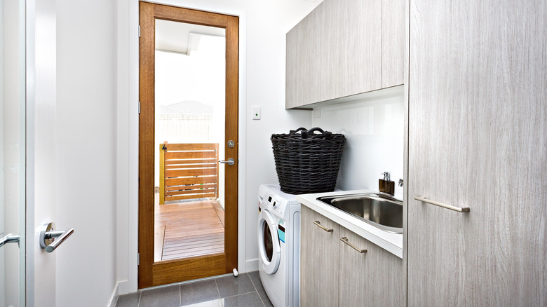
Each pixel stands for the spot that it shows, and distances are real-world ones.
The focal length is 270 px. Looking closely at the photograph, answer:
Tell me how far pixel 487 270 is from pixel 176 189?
2.08m

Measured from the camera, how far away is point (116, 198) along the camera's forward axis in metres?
2.02

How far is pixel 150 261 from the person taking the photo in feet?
6.98

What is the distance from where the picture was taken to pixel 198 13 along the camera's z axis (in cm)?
221

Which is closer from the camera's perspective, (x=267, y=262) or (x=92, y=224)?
(x=92, y=224)

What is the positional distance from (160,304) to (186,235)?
0.53 meters

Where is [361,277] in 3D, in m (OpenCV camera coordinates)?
(0.37, 0.53, 1.13)

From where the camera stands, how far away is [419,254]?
850 mm

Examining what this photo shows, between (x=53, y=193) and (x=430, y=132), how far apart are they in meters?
1.14

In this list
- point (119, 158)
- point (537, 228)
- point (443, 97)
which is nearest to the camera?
point (537, 228)

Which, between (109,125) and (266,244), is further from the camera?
(266,244)

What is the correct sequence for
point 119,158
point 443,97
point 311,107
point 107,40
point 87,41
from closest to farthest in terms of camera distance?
point 443,97 < point 87,41 < point 107,40 < point 119,158 < point 311,107

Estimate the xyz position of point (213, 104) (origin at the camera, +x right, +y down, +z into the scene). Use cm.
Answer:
(-52, -43, 231)

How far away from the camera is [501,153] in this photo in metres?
0.63

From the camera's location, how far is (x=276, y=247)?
177cm

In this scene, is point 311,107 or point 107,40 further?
point 311,107

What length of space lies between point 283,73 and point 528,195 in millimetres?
2111

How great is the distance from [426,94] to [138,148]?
6.49 ft

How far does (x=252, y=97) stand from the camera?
2371 mm

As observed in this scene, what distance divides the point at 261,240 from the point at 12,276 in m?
1.64

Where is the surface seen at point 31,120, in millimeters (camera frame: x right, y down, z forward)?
(-598, -82, 659)

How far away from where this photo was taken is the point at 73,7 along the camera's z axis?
117 cm

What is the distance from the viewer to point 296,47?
2.26 meters
